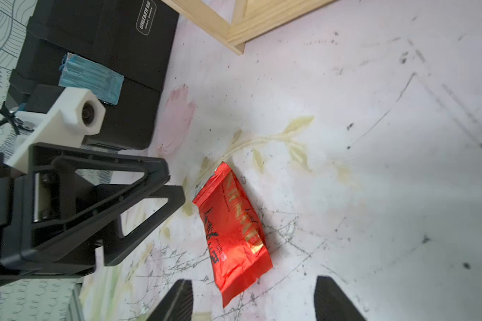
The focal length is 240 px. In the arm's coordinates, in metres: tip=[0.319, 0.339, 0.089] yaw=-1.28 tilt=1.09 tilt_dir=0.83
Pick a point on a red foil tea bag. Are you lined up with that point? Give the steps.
Red foil tea bag: at (234, 231)
Spot straight below the gripper: (337, 282)
Offset right in the picture ≈ -0.070 m
Offset up in the picture ≈ 0.031 m
Picture right, in the arm's axes = (cos(yaw), sin(yaw)) = (cos(-1.28), sin(-1.28)) = (0.287, -0.958)
Picture up, in the arm's axes = (-sin(yaw), cos(yaw)) = (0.958, 0.287)
Move = offset right × picture right + offset up × picture up = -0.070 × (0.287, -0.958) + 0.031 × (0.958, 0.287) = (0.010, 0.076) m
New position = tip + move = (0.319, 0.339) + (0.010, 0.076) = (0.329, 0.415) m
Distance to move = √(0.010² + 0.076²) = 0.077 m
Lined up (within 0.02 m)? 0.077 ≥ 0.02, so no
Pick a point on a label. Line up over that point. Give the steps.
Label: at (146, 13)
Spot straight below the gripper: (337, 282)
Offset right in the picture ≈ -0.244 m
Offset up in the picture ≈ 0.364 m
Picture right, in the arm's axes = (cos(yaw), sin(yaw)) = (cos(-1.28), sin(-1.28)) = (0.287, -0.958)
Picture up, in the arm's axes = (-sin(yaw), cos(yaw)) = (0.958, 0.287)
Move = offset right × picture right + offset up × picture up = -0.244 × (0.287, -0.958) + 0.364 × (0.958, 0.287) = (0.279, 0.338) m
New position = tip + move = (0.319, 0.339) + (0.279, 0.338) = (0.598, 0.677) m
Distance to move = √(0.279² + 0.338²) = 0.438 m
Already lined up (within 0.02 m)? 0.438 ≥ 0.02, so no
